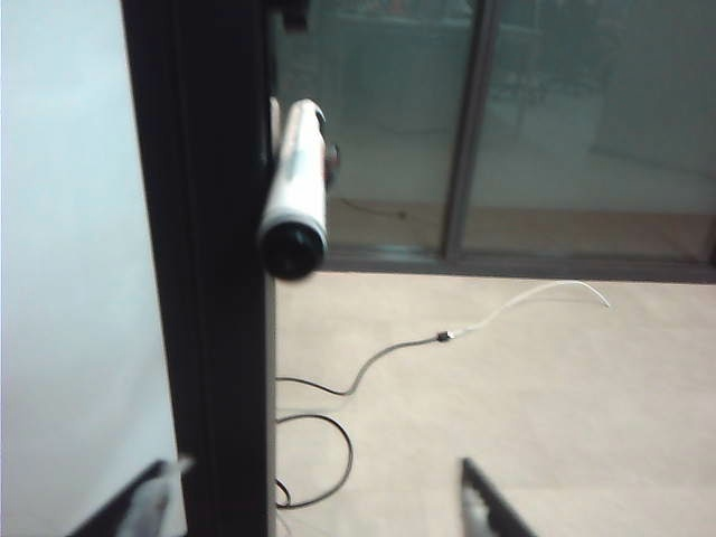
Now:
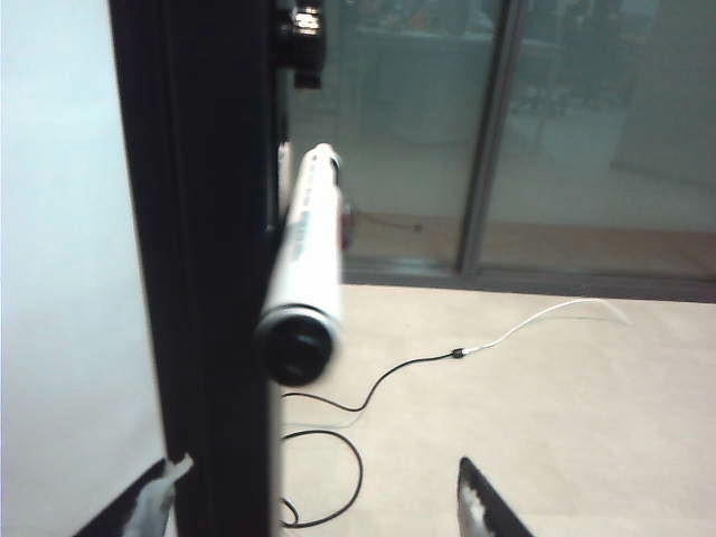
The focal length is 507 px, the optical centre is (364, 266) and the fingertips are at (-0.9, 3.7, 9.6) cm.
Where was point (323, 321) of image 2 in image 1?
[315, 228]
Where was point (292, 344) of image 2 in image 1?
[288, 242]
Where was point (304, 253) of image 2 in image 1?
[296, 177]
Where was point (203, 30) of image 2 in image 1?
out of view
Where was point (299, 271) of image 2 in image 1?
[293, 190]
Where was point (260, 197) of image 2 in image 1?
[254, 125]
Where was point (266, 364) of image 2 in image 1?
[264, 257]
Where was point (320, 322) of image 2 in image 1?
[312, 228]
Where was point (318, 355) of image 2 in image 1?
[310, 255]
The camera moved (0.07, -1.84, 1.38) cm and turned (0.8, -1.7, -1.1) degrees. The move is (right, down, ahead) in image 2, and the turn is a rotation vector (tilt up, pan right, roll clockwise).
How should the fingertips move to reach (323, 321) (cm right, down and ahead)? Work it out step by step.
In image 1: (315, 228)
Lens distortion: small
Without the rotation = (315, 228) rotated by (-0.8, 1.7, 1.1) degrees = (331, 234)
Disparity in y = 234 - 321 = -87 px
Pixels from centre = 234 - 266 = -32 px
Depth = (focal length * move down - pixels from centre * move ahead) / disparity = (507 * (-1.84) - (-32) * 1.38) / (-87) = (-932.88 - (-44.16)) / (-87) = -888.72 / (-87) = 10.2 cm
Right of the camera = (x - centre x) * depth / focal length = (323 - 364) * 10.2 / 507 = -0.8 cm
Down from the camera = (y - centre y) * depth / focal length = (321 - 266) * 10.2 / 507 = 1.1 cm
Offset = (right, down, depth) - fingertips = (-0.8, 1.1, 10.2) - (-0.9, 3.7, 9.6) = (0.1, -2.6, 0.6) cm
Would the fingertips close on that exact spot? no
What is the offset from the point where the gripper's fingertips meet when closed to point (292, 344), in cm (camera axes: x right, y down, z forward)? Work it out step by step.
In image 1: (288, 242)
Lens distortion: small
Without the rotation = (288, 242) rotated by (-0.8, 1.7, 1.1) degrees = (304, 248)
Disparity in y = 248 - 344 = -96 px
Pixels from centre = 248 - 266 = -18 px
Depth = (focal length * move down - pixels from centre * move ahead) / disparity = (507 * (-1.84) - (-18) * 1.38) / (-96) = (-932.88 - (-24.84)) / (-96) = -908.04 / (-96) = 9.5 cm
Right of the camera = (x - centre x) * depth / focal length = (292 - 364) * 9.5 / 507 = -1.3 cm
Down from the camera = (y - centre y) * depth / focal length = (344 - 266) * 9.5 / 507 = 1.5 cm
Offset = (right, down, depth) - fingertips = (-1.3, 1.5, 9.5) - (-0.9, 3.7, 9.6) = (-0.4, -2.2, -0.1) cm
Would the fingertips close on that exact spot? no
